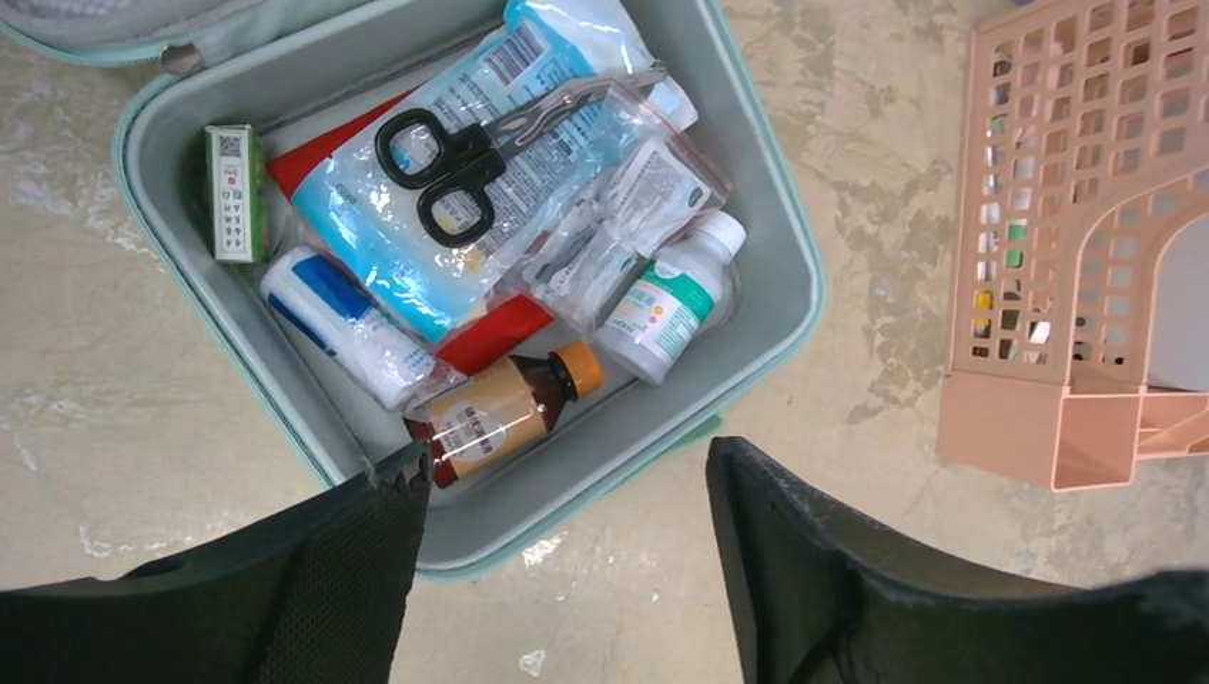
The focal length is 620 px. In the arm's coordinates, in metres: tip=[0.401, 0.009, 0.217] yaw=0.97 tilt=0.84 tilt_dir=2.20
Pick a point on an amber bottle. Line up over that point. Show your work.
Amber bottle: at (489, 416)
Spot straight below the gripper: (480, 384)
Gap right in the image ≈ 0.003 m
Gap up in the image ≈ -0.015 m
Image right, in the arm's axes = (cos(yaw), sin(yaw)) = (cos(0.97), sin(0.97)) = (0.565, 0.825)
Image up, in the arm's axes = (-sin(yaw), cos(yaw)) = (-0.825, 0.565)
Move = gap right · image right + gap up · image up = 0.003 · (0.565, 0.825) + (-0.015) · (-0.825, 0.565) = (0.014, -0.006) m
New position = tip + move = (0.401, 0.009) + (0.014, -0.006) = (0.415, 0.003) m
Distance to move = √(0.014² + (-0.006)²) = 0.015 m
Already lined up (within 0.02 m)? 0.015 < 0.02, so yes
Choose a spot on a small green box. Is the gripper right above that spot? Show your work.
Small green box: at (233, 141)
Spot straight below the gripper: (480, 384)
Gap right in the image ≈ -0.102 m
Gap up in the image ≈ 0.105 m
Image right, in the arm's axes = (cos(yaw), sin(yaw)) = (cos(0.97), sin(0.97)) = (0.565, 0.825)
Image up, in the arm's axes = (-sin(yaw), cos(yaw)) = (-0.825, 0.565)
Move = gap right · image right + gap up · image up = -0.102 · (0.565, 0.825) + 0.105 · (-0.825, 0.565) = (-0.144, -0.025) m
New position = tip + move = (0.401, 0.009) + (-0.144, -0.025) = (0.257, -0.016) m
Distance to move = √((-0.144)² + (-0.025)²) = 0.146 m
Lined up (within 0.02 m)? 0.146 ≥ 0.02, so no
